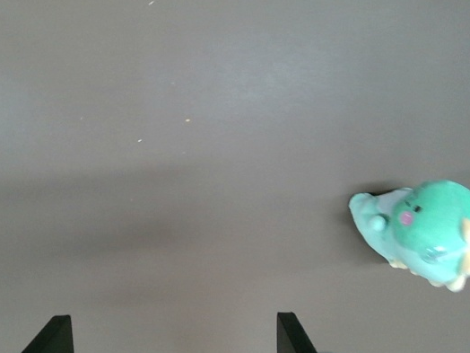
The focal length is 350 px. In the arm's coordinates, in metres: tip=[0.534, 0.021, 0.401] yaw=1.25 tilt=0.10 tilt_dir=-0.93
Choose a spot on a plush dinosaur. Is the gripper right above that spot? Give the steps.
Plush dinosaur: pixel (425, 227)
Where the gripper would land: (202, 181)
Offset right in the picture ≈ 0.265 m
Offset up in the picture ≈ -0.030 m
Picture right, in the arm's axes = (cos(yaw), sin(yaw)) = (cos(1.25), sin(1.25)) = (0.315, 0.949)
Picture up, in the arm's axes = (-sin(yaw), cos(yaw)) = (-0.949, 0.315)
Move = offset right * picture right + offset up * picture up = 0.265 * (0.315, 0.949) + (-0.030) * (-0.949, 0.315) = (0.112, 0.242) m
Target = tip + move = (0.534, 0.021) + (0.112, 0.242) = (0.646, 0.263) m
Distance to move = sqrt(0.112^2 + 0.242^2) = 0.267 m
Lined up (within 0.02 m)? 0.267 >= 0.02, so no
